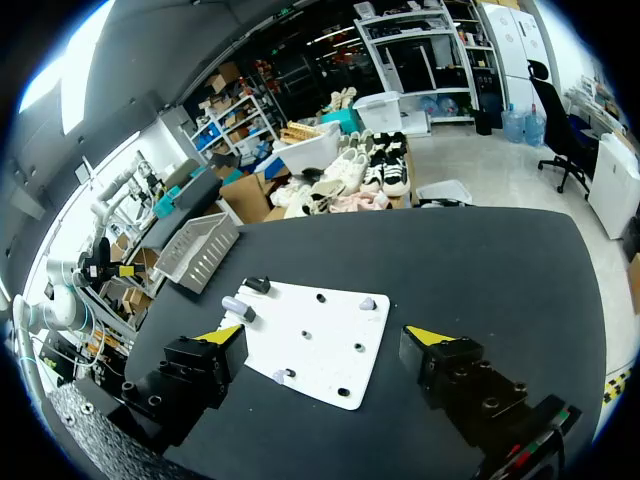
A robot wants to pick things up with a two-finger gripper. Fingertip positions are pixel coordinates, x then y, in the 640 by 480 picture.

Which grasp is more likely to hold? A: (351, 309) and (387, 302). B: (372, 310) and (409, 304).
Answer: A

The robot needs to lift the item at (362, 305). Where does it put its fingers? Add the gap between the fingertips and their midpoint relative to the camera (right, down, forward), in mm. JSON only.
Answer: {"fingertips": [[361, 299], [377, 315]], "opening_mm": 35, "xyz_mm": [60, 75, 271]}

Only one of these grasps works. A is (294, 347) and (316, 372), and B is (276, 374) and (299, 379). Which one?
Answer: B

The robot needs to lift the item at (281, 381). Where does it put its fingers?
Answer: [[277, 365], [299, 390]]

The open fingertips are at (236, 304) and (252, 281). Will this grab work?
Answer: No

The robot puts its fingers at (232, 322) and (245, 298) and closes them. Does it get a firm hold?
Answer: Yes

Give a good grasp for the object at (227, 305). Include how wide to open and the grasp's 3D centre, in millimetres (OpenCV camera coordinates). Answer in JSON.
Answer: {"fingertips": [[237, 323], [249, 301]], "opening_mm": 45, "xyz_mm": [-142, 107, 340]}

